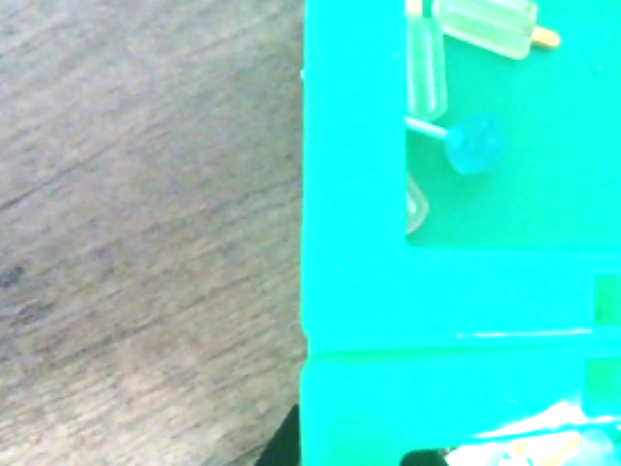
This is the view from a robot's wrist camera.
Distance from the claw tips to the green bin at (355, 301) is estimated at 5.0 cm.
